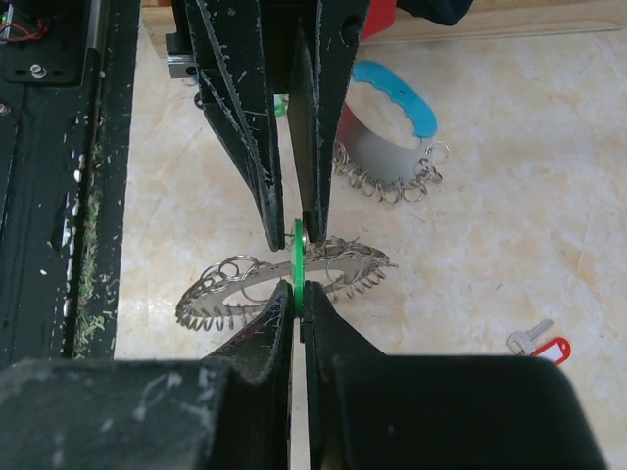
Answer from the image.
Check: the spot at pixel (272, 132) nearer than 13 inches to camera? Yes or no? Yes.
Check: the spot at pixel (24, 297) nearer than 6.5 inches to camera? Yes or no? No.
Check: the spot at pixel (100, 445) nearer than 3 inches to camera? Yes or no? Yes.
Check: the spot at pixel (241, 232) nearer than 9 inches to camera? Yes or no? No.
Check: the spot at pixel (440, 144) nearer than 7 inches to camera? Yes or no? No.
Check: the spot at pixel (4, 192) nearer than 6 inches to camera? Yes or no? No.
